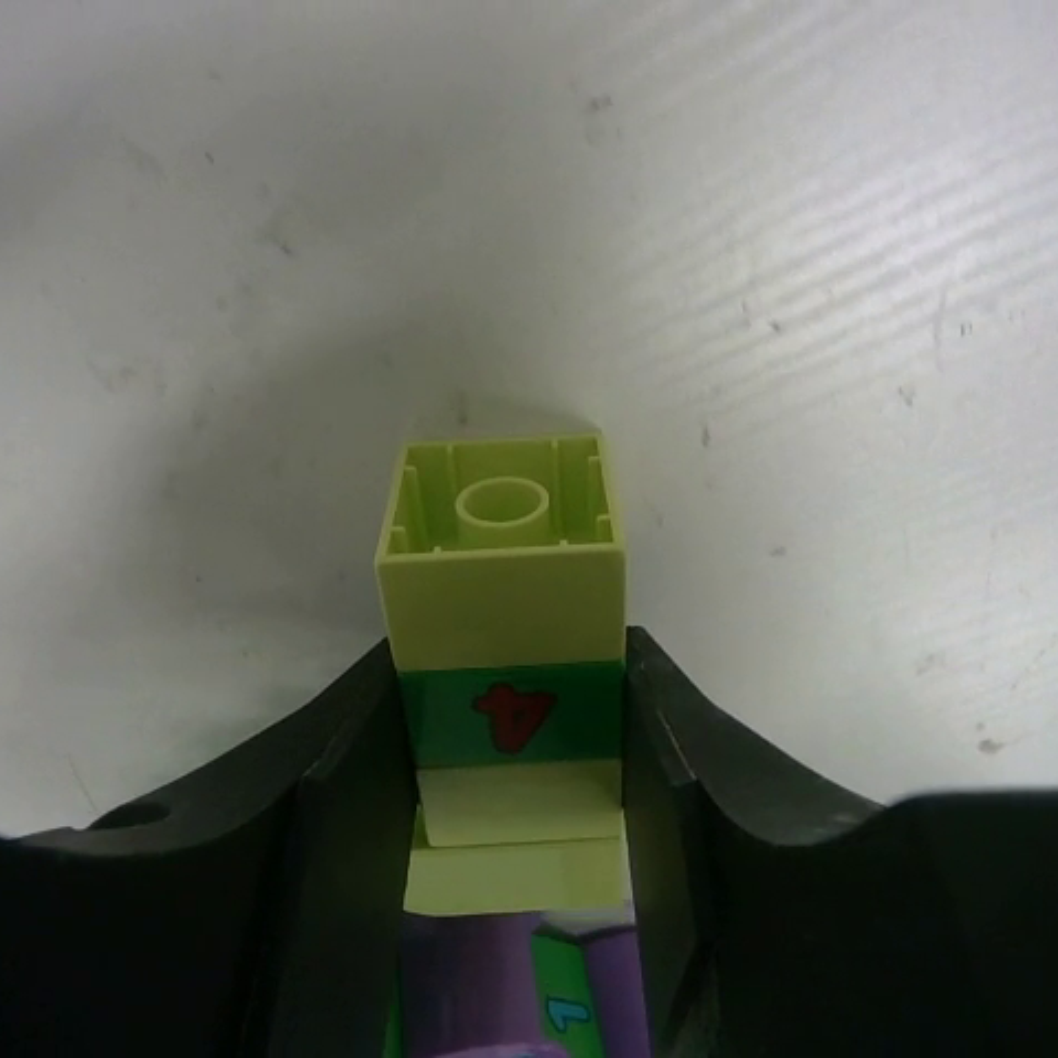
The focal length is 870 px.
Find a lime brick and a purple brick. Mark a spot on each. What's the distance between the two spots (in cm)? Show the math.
Lime brick: at (501, 552), depth ≈ 11.3 cm
Purple brick: at (609, 953), depth ≈ 20.3 cm
Gap in the image plane ≈ 9.8 cm
Depth gap = 20.3 − 11.3 = 9.0 cm
Straight-line distance = √(gap in the image plane² + depth gap²) = √(9.8² + 9.0²) = 13.3 cm
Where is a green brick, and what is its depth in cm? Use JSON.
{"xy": [541, 710], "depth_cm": 12.6}
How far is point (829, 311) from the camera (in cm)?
13.0
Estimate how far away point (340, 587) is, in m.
0.153
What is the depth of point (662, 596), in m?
0.159
